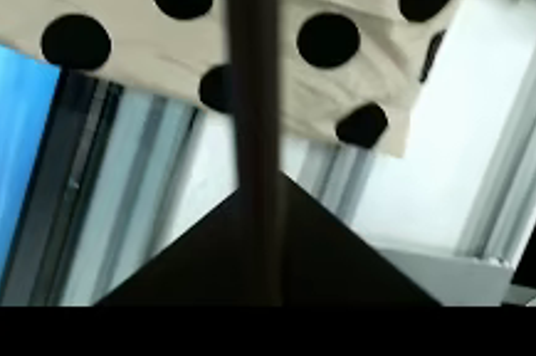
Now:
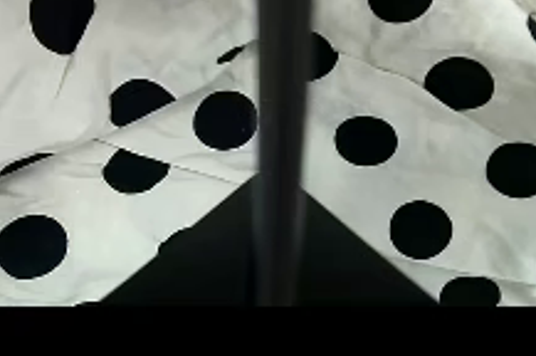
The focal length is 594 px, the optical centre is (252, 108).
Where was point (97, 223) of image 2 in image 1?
out of view
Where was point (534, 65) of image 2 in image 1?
out of view
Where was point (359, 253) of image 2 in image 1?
on the gripper
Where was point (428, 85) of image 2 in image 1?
out of view
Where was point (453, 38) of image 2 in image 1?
out of view
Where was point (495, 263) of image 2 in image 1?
out of view
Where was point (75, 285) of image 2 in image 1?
out of view
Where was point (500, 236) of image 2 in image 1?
out of view
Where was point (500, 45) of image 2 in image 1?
out of view
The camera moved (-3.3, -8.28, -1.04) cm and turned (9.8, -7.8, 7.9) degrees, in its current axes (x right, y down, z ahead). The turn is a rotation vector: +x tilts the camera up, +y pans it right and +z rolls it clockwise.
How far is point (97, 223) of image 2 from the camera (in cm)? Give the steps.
Match in image 1: out of view, so can't triangulate
Estimated depth ≈ 24.1 cm
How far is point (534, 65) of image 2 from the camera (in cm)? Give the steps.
Match in image 1: out of view, so can't triangulate
Estimated depth ≈ 23.5 cm
